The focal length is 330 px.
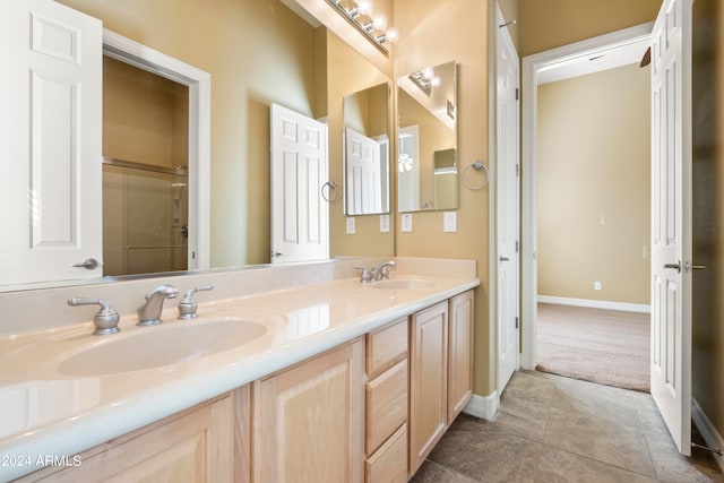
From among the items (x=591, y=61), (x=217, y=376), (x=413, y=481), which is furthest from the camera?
(x=591, y=61)

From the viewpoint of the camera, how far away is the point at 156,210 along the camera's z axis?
104 centimetres

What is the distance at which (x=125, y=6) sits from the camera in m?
0.96

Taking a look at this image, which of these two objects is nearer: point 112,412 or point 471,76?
point 112,412

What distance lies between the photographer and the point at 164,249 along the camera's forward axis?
3.50ft

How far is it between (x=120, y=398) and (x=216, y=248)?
0.78 meters

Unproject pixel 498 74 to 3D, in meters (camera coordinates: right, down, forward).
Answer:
(0.81, -0.99, 1.97)

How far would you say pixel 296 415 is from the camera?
0.78 meters

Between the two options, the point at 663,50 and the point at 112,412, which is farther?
the point at 663,50

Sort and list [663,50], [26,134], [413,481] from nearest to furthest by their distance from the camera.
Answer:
[26,134] < [413,481] < [663,50]

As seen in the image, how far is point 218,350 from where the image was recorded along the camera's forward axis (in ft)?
2.98

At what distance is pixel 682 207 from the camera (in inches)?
58.2

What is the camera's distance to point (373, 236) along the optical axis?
2121 millimetres

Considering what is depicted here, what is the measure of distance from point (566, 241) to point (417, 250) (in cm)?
366

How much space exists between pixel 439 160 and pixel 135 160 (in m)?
1.59

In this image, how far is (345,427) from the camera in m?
0.93

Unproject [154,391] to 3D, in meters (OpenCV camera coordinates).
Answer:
(-0.31, 0.22, 0.50)

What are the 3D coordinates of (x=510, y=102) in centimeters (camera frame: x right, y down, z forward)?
(103, -96, 230)

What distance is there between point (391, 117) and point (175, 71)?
144 cm

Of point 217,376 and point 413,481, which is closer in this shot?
point 217,376

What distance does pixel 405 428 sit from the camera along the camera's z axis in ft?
4.07

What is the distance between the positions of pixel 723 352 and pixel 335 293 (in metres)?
1.77

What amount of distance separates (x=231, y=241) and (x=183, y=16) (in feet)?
2.51
